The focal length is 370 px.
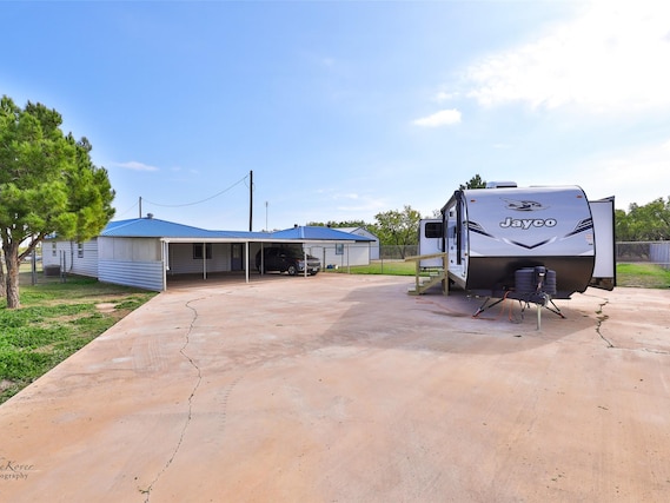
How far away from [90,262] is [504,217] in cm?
2051

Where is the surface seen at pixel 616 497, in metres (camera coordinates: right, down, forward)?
(1.79, 1.57, 2.46)

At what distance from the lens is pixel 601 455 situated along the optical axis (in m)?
2.95

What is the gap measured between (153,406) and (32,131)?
8582mm

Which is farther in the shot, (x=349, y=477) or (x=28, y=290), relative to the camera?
(x=28, y=290)

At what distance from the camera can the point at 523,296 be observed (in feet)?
25.6

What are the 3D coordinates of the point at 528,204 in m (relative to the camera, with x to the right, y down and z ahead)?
(4.08, -0.99, 8.09)

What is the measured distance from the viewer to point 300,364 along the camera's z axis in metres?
5.05

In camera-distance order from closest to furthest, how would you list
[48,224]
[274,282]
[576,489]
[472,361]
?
[576,489]
[472,361]
[48,224]
[274,282]

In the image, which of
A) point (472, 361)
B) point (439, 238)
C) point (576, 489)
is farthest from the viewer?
point (439, 238)

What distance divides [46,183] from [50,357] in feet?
18.0

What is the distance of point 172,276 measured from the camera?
2063 cm

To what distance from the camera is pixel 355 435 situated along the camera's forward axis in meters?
3.18

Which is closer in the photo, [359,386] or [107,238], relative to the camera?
[359,386]

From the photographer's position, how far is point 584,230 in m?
7.76

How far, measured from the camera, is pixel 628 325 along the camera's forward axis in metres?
7.52

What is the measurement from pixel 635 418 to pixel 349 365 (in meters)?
2.96

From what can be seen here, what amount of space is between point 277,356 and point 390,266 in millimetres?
22689

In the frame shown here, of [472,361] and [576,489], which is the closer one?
[576,489]

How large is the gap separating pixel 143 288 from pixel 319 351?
38.9ft

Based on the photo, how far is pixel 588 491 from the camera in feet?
8.20

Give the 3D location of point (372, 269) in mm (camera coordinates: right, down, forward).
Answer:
(2493, 1201, 25136)

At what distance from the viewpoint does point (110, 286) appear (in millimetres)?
15371
